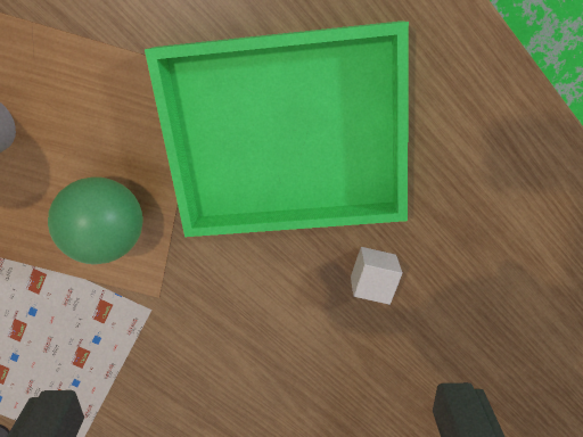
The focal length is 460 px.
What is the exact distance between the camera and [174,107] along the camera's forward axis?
0.34 metres

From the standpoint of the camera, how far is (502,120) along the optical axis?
1.130 feet

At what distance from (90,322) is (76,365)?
58 millimetres

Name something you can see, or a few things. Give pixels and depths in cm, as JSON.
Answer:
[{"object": "ball", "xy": [95, 220], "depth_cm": 32.1}, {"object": "cube", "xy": [376, 275], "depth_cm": 36.8}, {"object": "tray", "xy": [286, 129], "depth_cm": 35.0}]

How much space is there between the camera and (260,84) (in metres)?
0.34

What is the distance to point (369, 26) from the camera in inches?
11.72

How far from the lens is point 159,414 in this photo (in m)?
0.48

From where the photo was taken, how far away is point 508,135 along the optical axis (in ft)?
1.15

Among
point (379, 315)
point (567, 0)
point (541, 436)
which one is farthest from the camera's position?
point (567, 0)

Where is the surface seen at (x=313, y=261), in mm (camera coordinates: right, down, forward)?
(19, 37, 400)

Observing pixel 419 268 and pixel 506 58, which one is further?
pixel 419 268

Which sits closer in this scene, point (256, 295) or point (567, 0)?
point (256, 295)

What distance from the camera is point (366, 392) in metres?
0.46

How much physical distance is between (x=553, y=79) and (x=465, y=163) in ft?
3.11

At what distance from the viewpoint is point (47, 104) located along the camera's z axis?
0.35 meters

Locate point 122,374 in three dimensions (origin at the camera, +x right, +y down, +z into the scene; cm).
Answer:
(-17.0, 15.7, 46.2)

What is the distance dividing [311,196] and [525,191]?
0.17 metres

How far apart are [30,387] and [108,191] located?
27.5cm
